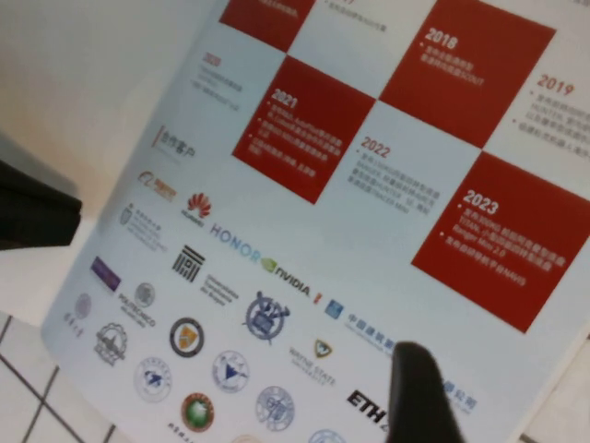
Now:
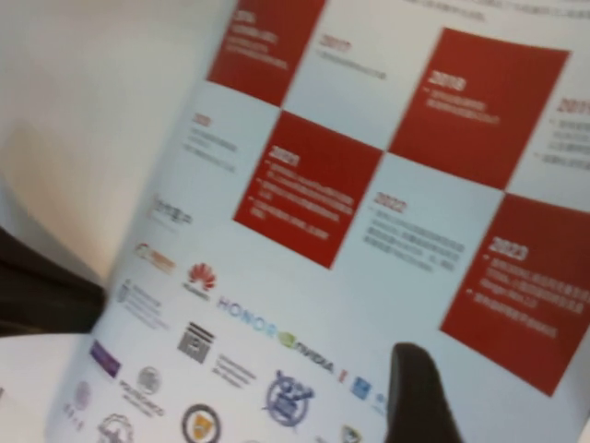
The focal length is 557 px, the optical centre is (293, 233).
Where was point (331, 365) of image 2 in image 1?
[307, 288]
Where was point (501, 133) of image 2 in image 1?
[485, 92]
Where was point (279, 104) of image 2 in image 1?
[286, 50]
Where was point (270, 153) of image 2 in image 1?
[272, 95]
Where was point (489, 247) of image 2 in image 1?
[464, 198]
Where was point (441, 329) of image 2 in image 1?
[413, 263]
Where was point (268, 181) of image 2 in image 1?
[267, 121]
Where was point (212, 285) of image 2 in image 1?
[207, 213]
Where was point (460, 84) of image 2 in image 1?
[453, 43]
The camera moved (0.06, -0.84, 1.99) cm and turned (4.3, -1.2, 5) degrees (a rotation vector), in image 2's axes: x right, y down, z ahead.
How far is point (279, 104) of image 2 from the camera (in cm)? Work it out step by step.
Same point in image 1: (286, 50)
Lens distortion: small
Without the rotation = (286, 50) rotated by (-4.3, 1.2, -5) degrees = (284, 96)
Disparity in y = 96 - 104 = -8 px, too small to triangulate
Estimated depth ≈ 23.6 cm
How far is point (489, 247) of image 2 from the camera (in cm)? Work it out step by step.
Same point in image 1: (464, 198)
Lens distortion: small
Without the rotation = (464, 198) rotated by (-4.3, 1.2, -5) degrees = (474, 224)
Disparity in y = 224 - 247 = -23 px
Pixels from centre = 224 - 233 = -9 px
Depth = (focal length · move down - pixels from centre · move ahead) / disparity = (557 · (-0.84) - (-9) · 1.99) / (-23) = (-467.88 - (-17.91)) / (-23) = -449.97 / (-23) = 19.6 cm
